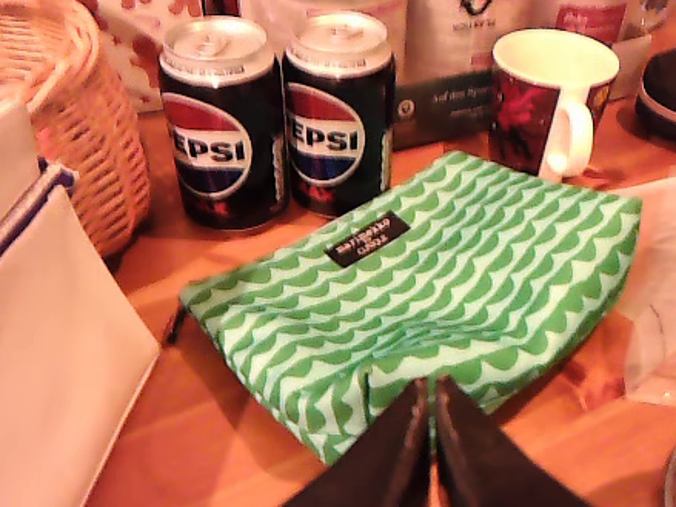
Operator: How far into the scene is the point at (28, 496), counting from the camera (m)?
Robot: 0.268 meters
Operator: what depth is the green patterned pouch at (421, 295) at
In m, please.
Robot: 0.369 meters
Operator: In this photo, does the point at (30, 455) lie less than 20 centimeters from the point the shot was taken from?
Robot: No
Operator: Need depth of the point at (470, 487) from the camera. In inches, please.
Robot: 3.5 inches
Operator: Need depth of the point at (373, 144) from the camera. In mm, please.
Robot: 414 millimeters
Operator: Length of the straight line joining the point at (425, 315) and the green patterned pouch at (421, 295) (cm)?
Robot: 1.6 centimeters
